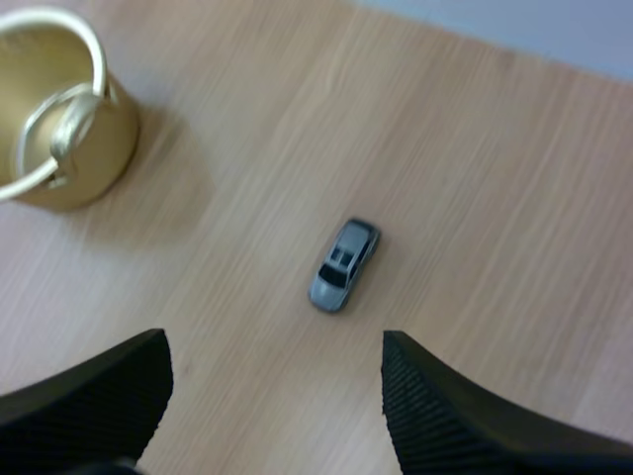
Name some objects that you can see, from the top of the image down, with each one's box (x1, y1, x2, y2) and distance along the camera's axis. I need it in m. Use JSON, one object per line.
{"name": "gold metal cup", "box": [0, 8, 139, 211], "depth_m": 0.253}
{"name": "gray toy car", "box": [309, 219, 381, 313], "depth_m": 0.251}

